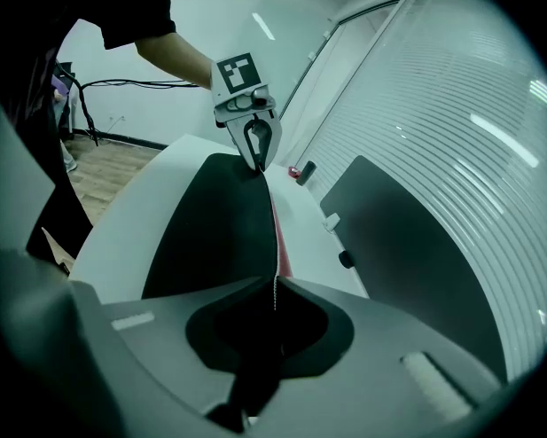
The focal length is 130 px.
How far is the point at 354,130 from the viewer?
0.427m

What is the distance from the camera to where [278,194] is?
1.502 ft

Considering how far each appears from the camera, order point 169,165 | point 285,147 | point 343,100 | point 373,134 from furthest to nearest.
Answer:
1. point 285,147
2. point 343,100
3. point 373,134
4. point 169,165

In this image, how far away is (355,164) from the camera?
375 mm

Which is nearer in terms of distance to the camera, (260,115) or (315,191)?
(260,115)

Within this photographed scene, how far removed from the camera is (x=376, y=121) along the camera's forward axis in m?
0.338

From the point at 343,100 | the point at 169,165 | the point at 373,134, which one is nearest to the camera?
the point at 169,165

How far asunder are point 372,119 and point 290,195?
1.422 ft

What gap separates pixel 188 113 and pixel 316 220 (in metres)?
1.849

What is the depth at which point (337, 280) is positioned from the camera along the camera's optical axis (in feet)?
0.967

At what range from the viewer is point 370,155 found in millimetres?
364

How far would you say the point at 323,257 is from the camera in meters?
0.332

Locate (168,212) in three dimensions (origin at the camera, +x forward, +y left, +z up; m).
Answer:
(0.213, 0.194, 0.010)

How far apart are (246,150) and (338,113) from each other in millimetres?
614

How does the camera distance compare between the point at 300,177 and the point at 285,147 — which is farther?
the point at 285,147

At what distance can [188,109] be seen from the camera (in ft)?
3.714

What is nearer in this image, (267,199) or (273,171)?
(267,199)

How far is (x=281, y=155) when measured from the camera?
194.6 centimetres

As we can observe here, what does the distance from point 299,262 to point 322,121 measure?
72.0 cm

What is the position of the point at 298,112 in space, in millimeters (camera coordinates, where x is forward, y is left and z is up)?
(1475, -330, 1423)

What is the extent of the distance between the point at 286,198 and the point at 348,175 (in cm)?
22.6

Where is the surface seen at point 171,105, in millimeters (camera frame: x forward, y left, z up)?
(1034, 1209, 1317)

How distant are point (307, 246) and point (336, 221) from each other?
15.5cm
